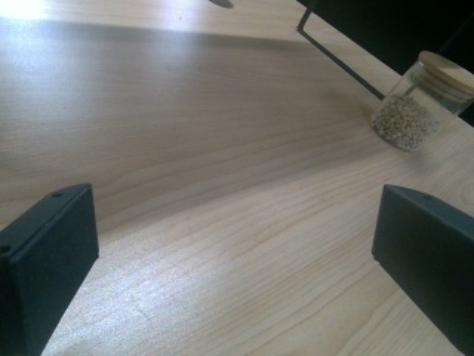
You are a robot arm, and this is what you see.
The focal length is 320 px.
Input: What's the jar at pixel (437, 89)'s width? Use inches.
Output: That'd be about 1.8 in.
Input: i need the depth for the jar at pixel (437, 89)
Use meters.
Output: It's roughly 0.232 m from the lens.
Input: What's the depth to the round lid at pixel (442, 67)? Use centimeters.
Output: I'd say 23.3 cm.
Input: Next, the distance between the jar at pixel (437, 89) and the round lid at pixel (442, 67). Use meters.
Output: It's about 0.017 m.
